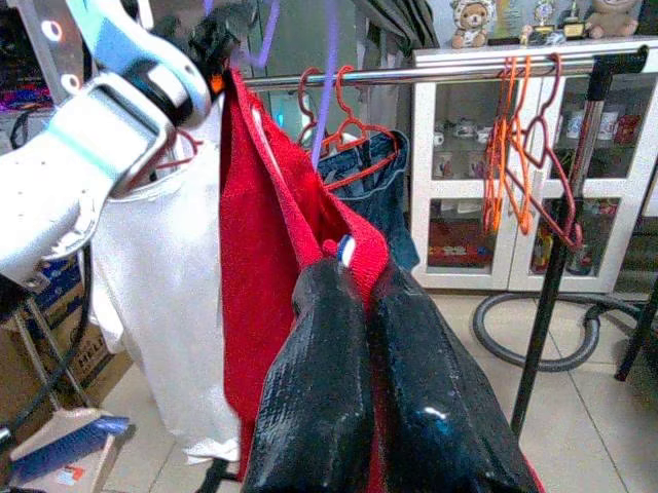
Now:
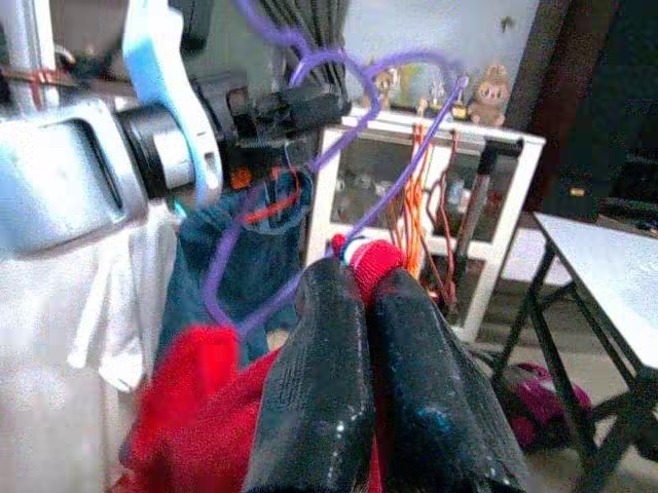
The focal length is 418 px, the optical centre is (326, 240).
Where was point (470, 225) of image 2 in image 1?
[583, 161]
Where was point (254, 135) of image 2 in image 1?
moved
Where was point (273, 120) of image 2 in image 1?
moved
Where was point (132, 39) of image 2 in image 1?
moved
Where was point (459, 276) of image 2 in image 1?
[579, 220]
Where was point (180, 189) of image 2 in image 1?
moved
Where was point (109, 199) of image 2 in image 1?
moved
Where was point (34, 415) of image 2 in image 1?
[189, 373]
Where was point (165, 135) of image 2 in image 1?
moved
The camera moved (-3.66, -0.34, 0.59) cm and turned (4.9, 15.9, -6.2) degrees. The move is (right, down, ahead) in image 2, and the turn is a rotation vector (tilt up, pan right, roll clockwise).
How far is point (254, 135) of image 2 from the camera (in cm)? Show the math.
In image 1: it moved, so can't triangulate
Estimated depth ≈ 22.3 cm
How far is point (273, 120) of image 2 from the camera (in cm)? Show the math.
In image 1: it moved, so can't triangulate
Estimated depth ≈ 23.0 cm
